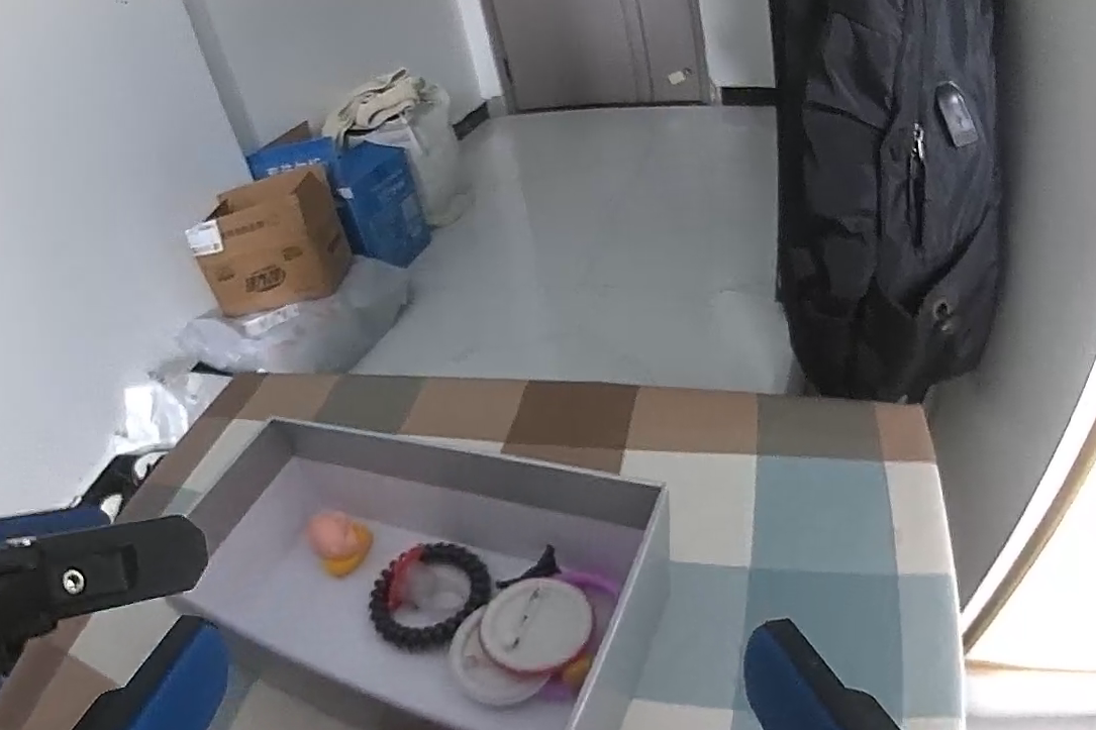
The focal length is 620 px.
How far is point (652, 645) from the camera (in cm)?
22.0
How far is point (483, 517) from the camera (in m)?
0.253
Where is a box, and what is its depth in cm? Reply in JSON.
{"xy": [273, 243], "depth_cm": 108.9}
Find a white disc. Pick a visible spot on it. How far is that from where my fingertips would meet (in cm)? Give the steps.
Where the fingertips would meet: pixel (494, 614), depth ≈ 12.9 cm
White disc: pixel (536, 626), depth ≈ 21.8 cm
Forward = object depth − fingertip depth = 21.8 − 12.9 = 8.9 cm
Right of the fingertips ≈ 1.6 cm
Down from the fingertips ≈ 3.0 cm
Distance = √(forward² + right² + down²) = √(8.9² + 1.6² + 3.0²) = 9.5 cm
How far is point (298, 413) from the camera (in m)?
0.384
